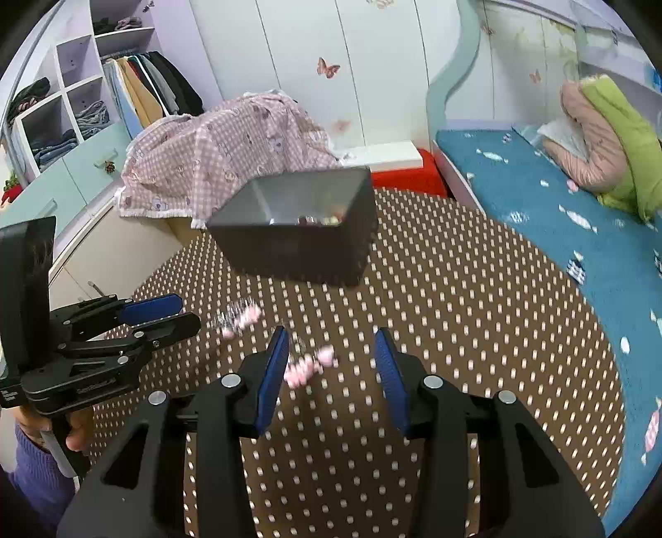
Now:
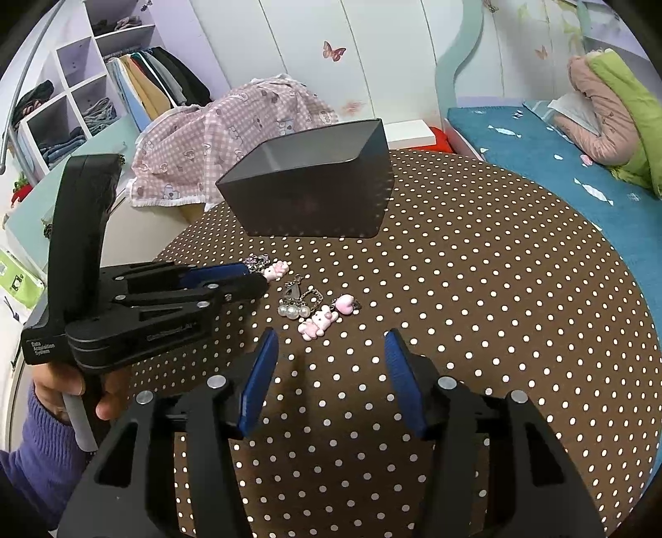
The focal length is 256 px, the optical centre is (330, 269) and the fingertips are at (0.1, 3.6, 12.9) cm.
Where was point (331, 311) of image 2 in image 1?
[313, 362]
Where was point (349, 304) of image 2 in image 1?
[330, 356]
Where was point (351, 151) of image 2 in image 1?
[339, 209]
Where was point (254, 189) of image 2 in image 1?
[244, 235]
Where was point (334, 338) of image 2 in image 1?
[315, 386]
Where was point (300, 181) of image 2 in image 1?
[290, 234]
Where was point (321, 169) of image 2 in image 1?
[309, 226]
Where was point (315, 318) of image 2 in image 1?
[299, 368]
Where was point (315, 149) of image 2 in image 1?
[304, 196]
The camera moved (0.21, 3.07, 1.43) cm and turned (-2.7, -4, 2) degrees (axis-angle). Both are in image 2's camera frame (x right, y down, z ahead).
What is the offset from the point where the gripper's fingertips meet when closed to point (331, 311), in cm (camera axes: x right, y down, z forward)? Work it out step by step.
Match in image 1: (313, 362)
Lens distortion: too large to triangulate
Estimated depth ≈ 16.5 cm
Right of the camera = (x − centre x) × depth ÷ focal length = (331 − 330) × 16.5 ÷ 256 = 0.1 cm
Down from the camera = (y − centre y) × depth ÷ focal length = (311 − 269) × 16.5 ÷ 256 = 2.7 cm
From the fingertips = (right, down, depth) − fingertips = (0.1, 2.7, 16.5) − (0.1, 3.6, 12.9) = (0.0, -0.9, 3.6) cm
Is that point where the fingertips would close? no
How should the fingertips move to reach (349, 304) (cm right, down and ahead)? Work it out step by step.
Match in image 1: (330, 356)
Lens distortion: too large to triangulate
Estimated depth ≈ 15.5 cm
Right of the camera = (x − centre x) × depth ÷ focal length = (349 − 330) × 15.5 ÷ 256 = 1.2 cm
Down from the camera = (y − centre y) × depth ÷ focal length = (304 − 269) × 15.5 ÷ 256 = 2.1 cm
From the fingertips = (right, down, depth) − fingertips = (1.2, 2.1, 15.5) − (0.1, 3.6, 12.9) = (1.1, -1.5, 2.6) cm
Is that point where the fingertips would close? no
